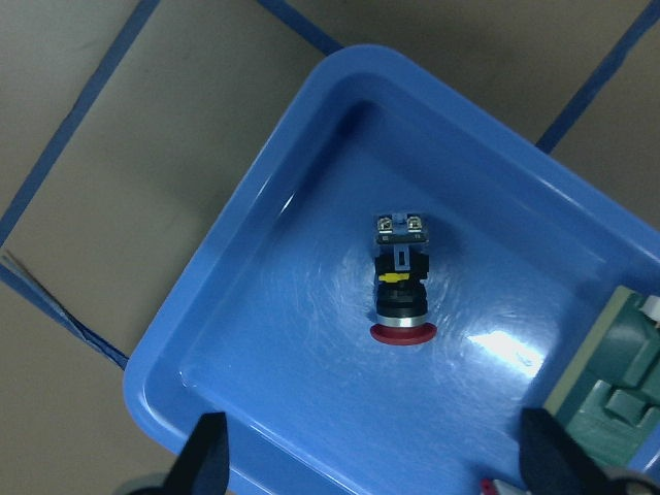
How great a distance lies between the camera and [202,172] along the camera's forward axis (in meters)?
0.268

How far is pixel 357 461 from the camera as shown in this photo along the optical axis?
0.287 meters

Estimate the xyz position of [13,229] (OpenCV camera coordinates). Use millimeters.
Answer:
(-187, -12, 280)

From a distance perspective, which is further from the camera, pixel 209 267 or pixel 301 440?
pixel 301 440

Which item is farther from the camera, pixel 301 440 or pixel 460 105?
pixel 301 440

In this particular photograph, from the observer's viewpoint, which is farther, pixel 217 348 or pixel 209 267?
pixel 217 348

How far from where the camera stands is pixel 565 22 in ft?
0.810

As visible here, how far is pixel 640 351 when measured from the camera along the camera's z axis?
0.246 m

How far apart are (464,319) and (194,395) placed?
164 mm

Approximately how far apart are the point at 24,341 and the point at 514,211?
0.976 feet

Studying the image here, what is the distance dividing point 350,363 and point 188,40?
201 millimetres

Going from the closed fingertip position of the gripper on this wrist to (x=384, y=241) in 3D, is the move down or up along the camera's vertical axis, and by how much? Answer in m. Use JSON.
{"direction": "up", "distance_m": 0.061}

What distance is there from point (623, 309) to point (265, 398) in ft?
0.677

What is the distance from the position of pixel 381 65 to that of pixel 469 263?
11.6 cm

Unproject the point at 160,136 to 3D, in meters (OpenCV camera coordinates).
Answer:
(-0.096, -0.063, 0.267)

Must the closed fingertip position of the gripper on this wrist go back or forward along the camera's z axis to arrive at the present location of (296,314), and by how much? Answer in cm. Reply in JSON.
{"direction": "forward", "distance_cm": 11.5}

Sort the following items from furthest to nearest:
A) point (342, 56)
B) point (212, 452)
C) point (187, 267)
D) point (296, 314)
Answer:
point (296, 314) → point (187, 267) → point (342, 56) → point (212, 452)

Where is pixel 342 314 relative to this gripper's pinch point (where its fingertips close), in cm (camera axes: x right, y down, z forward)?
(-0.7, -2.0, 11.4)

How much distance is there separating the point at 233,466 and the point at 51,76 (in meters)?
0.239

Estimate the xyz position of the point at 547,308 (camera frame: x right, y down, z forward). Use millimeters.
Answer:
(119, 33, 266)

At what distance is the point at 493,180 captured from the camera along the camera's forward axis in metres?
0.258

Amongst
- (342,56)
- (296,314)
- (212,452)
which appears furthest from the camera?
(296,314)

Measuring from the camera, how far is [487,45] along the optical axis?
251mm

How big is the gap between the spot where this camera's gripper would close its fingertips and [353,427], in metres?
0.132

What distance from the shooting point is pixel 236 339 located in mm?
280

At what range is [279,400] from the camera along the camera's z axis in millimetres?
283

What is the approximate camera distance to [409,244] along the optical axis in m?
0.245
